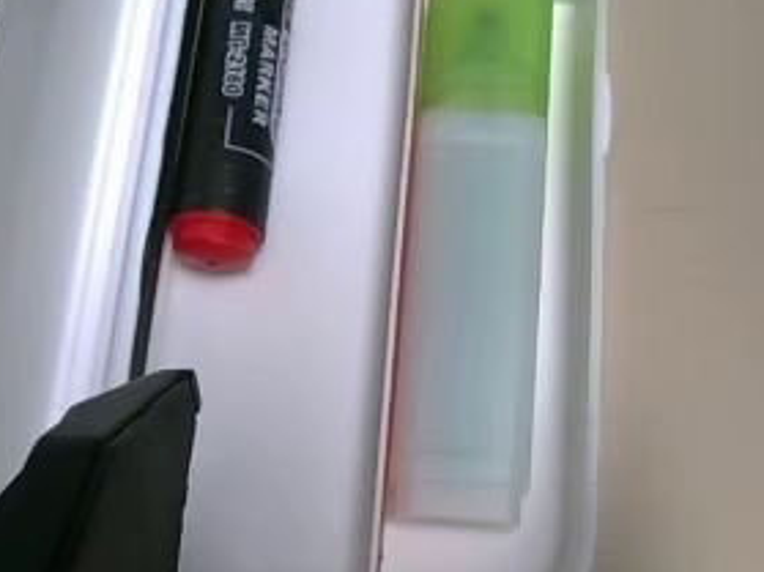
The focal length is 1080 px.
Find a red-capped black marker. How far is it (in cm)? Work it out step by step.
Location: (253, 15)
Opposite edges: (206, 2), (287, 12)
Apparent size = sqrt((287 - 206)**2 + (12 - 2)**2) = 82 px
True size ~ 1.6 cm
Depth = focal length * true size / apparent size = 1080 * 1.6 / 82 = 21.1 cm
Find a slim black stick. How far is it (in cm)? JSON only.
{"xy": [184, 116], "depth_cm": 20.6}
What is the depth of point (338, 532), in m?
0.189
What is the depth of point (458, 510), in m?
0.188
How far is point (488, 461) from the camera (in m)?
0.192
